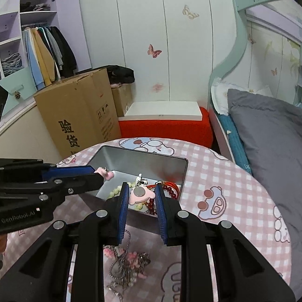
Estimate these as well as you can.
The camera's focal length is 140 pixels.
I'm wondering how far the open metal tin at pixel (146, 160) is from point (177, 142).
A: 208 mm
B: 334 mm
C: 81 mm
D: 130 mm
D

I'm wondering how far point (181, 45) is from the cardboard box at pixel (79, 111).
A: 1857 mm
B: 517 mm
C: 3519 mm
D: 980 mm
D

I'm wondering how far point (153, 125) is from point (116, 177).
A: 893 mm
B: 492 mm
A

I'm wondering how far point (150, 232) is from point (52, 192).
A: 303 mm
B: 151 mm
B

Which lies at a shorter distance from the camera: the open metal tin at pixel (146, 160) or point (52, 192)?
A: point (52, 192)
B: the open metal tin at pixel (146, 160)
A

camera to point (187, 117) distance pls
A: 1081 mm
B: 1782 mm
A

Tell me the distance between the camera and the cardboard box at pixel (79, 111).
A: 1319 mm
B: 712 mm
B

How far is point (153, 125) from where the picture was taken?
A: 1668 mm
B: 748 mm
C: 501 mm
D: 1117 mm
D

